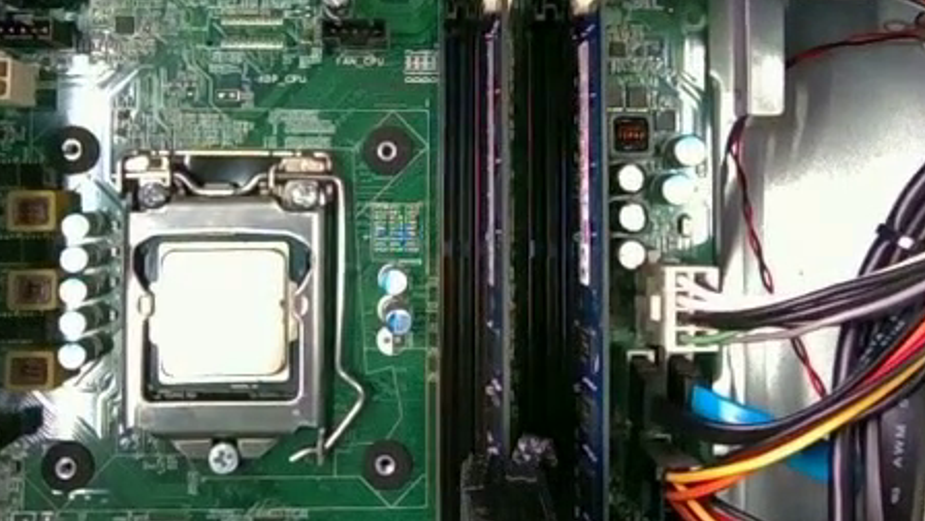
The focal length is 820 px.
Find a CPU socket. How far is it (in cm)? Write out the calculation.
Position in the image: (234, 286)
Opposite edges: (231, 151), (231, 439)
Span in the image = 439 − 151 = 288 px
Real span ≈ 6.7 cm
Distance = focal length × real span / span in the image = 820 × 6.7 / 288 = 19.1 cm
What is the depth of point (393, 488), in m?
0.19
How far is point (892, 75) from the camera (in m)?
0.22
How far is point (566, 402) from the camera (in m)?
0.19
